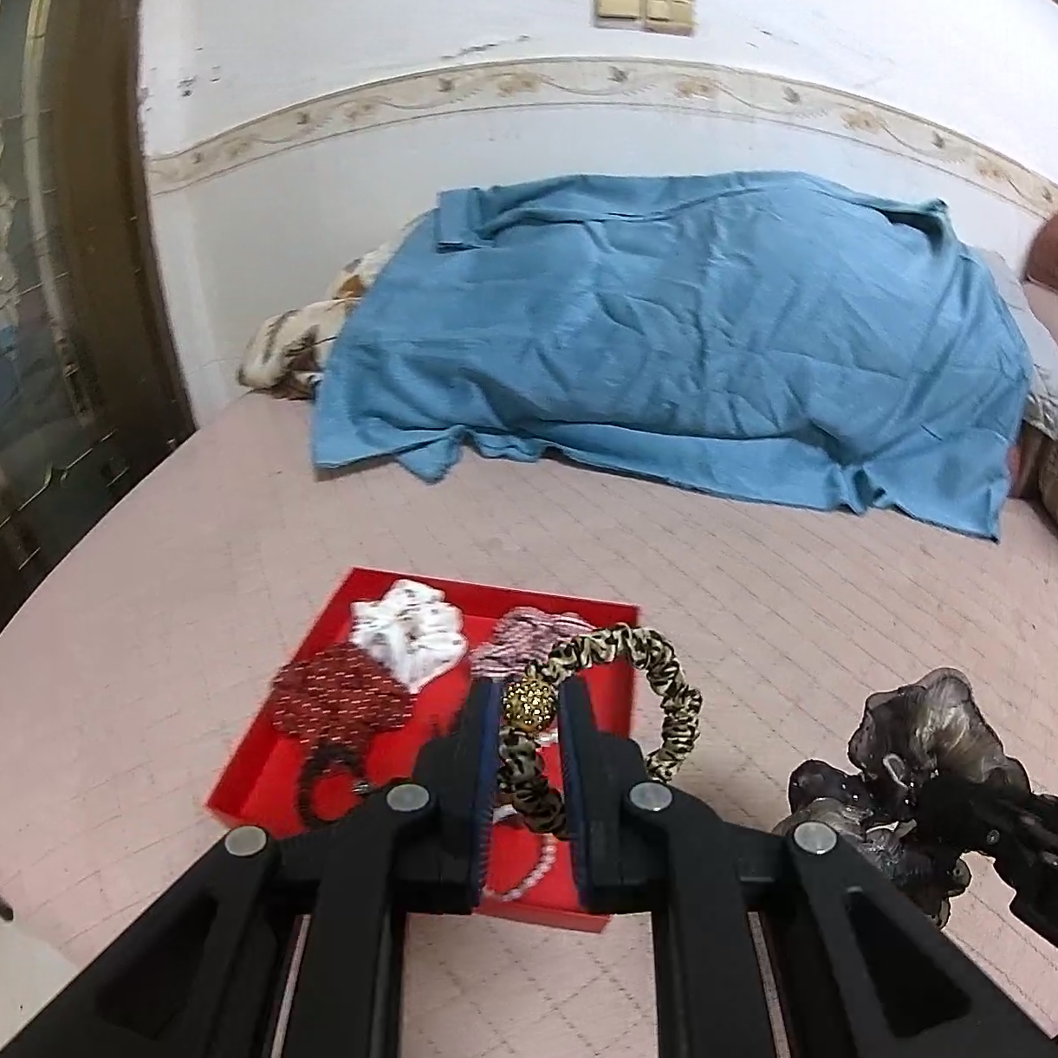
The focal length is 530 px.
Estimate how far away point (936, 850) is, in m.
0.127
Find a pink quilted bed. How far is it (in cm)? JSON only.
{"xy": [796, 600], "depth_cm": 44.2}
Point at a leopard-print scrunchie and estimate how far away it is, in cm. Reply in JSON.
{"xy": [653, 670], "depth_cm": 13.6}
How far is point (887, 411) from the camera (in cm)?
54.1
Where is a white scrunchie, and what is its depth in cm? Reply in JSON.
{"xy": [411, 639], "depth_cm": 38.0}
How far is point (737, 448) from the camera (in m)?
0.600
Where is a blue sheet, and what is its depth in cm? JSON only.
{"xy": [675, 340], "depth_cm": 56.3}
